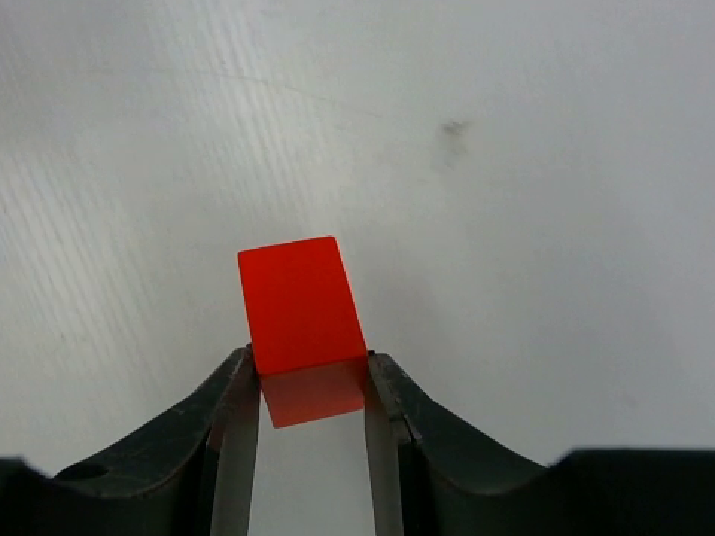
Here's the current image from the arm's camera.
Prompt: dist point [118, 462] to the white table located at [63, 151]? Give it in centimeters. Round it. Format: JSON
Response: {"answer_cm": 18}

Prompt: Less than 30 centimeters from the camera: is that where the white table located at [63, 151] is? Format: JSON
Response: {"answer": true}

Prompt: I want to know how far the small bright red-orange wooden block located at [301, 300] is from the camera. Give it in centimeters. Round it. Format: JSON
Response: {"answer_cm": 13}

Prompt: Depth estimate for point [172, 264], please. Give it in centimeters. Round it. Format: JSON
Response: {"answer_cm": 23}

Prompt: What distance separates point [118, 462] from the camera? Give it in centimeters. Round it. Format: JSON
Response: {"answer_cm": 8}

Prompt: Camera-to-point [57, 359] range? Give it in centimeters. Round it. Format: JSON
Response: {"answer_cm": 22}

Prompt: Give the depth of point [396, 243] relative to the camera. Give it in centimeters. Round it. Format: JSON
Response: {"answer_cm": 24}

